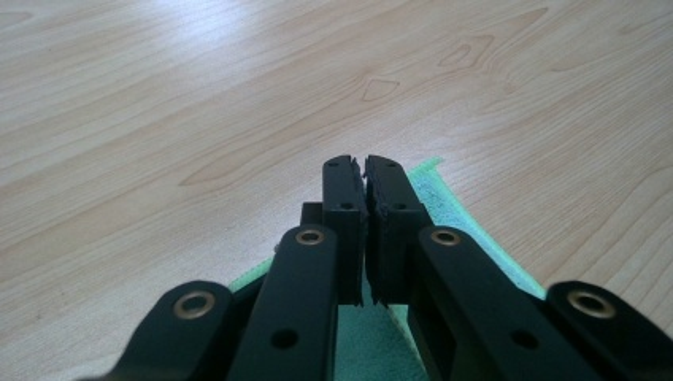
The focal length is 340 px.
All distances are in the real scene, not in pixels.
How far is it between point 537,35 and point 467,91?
0.096 m

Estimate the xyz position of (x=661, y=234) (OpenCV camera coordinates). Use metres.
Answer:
(0.200, 0.027, 0.209)

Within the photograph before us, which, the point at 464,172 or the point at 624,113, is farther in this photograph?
the point at 624,113

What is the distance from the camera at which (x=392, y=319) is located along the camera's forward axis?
0.170 meters

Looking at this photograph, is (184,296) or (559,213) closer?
(184,296)

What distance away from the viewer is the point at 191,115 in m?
0.210

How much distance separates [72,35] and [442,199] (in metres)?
0.262

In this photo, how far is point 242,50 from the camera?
0.776 ft

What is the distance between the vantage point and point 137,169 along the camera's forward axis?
191 mm

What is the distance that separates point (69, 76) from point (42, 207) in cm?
8.8

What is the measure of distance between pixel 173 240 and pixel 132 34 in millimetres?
154

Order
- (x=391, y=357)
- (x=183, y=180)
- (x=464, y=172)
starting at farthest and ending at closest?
(x=464, y=172)
(x=183, y=180)
(x=391, y=357)

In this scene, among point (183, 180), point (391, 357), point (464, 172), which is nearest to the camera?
point (391, 357)

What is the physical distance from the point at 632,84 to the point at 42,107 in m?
0.409

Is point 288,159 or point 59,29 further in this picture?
point 59,29

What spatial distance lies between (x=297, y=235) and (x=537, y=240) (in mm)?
174

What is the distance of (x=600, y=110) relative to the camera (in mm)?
248

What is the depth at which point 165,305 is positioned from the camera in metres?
0.061

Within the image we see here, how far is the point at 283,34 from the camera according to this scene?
24.7 centimetres

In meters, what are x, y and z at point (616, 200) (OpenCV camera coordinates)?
(0.178, 0.007, 0.215)

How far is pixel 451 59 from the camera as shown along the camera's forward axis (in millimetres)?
254

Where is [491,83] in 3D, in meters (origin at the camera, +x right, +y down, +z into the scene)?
(0.113, -0.077, 0.248)

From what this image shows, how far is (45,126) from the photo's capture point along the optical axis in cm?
19.7
